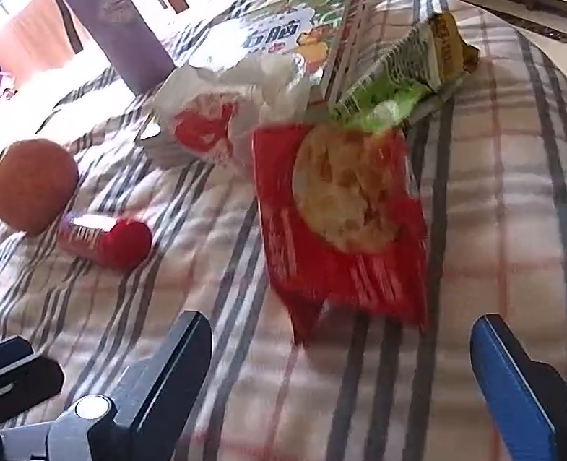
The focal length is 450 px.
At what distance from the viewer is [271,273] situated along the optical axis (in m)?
0.149

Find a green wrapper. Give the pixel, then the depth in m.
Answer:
(394, 74), 0.226 m

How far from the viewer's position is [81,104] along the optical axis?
1.902ft

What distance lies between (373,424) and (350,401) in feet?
0.039

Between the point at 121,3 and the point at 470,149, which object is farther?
the point at 121,3

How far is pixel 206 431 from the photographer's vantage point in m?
0.166

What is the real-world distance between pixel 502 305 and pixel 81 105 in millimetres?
608

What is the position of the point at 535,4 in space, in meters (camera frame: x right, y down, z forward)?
(0.740, -0.674, 1.049)

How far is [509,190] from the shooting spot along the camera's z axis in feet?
0.536

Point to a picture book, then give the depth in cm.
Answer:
(300,31), 31.7 cm

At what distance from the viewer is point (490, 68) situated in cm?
22.6

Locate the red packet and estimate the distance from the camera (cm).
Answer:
[347,226], 15.5 cm

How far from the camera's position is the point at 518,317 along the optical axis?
133 millimetres

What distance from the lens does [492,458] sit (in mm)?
114

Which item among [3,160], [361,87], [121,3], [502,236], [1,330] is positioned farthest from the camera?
[121,3]

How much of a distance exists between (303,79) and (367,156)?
80mm

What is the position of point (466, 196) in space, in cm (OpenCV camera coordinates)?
(7.6, -1.4, 17.5)

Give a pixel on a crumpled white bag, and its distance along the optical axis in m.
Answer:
[221, 110], 0.202 m

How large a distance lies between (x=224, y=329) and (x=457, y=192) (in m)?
0.119

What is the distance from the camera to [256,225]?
0.235 metres

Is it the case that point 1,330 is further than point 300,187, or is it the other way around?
point 1,330
